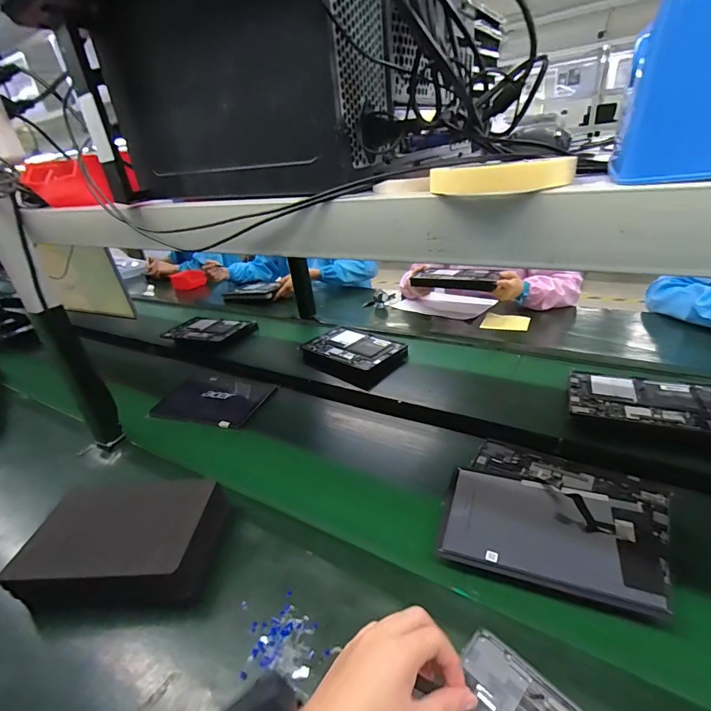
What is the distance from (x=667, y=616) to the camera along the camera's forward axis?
0.42 meters

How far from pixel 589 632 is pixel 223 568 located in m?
0.45

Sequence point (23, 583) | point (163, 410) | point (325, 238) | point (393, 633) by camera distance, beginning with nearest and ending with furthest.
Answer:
point (393, 633) < point (325, 238) < point (23, 583) < point (163, 410)

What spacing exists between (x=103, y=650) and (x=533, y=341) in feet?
4.02

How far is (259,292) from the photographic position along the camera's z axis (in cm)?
151.8

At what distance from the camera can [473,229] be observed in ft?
0.92

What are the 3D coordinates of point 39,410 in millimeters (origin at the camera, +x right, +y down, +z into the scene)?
(-841, 145, 1070)

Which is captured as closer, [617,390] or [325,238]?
[325,238]

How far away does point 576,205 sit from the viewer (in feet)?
0.80

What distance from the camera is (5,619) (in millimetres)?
528

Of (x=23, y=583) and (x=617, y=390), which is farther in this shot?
(x=617, y=390)

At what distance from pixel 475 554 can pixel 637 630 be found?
175 mm

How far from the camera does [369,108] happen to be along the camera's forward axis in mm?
351

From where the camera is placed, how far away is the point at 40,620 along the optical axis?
528 mm

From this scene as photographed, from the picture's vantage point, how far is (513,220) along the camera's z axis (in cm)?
26.5

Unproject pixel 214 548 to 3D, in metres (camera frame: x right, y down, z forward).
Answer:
(-0.202, 0.277, 0.577)

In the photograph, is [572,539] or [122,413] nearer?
[572,539]

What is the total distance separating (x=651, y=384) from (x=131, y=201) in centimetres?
91.9

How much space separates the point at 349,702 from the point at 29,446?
109.0 centimetres

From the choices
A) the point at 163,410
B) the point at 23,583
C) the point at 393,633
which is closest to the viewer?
the point at 393,633

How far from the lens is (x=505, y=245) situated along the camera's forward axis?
27.4 centimetres

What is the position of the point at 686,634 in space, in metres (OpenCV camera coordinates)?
(0.347, 0.292, 0.422)

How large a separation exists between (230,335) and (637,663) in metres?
1.15
